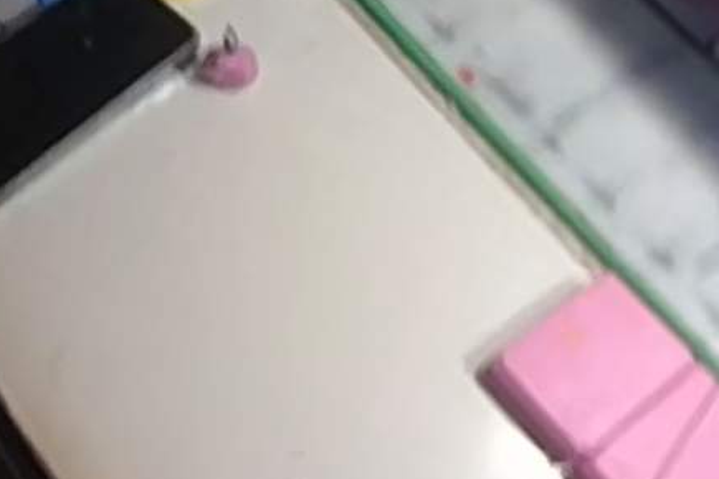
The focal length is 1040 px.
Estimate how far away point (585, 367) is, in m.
0.447
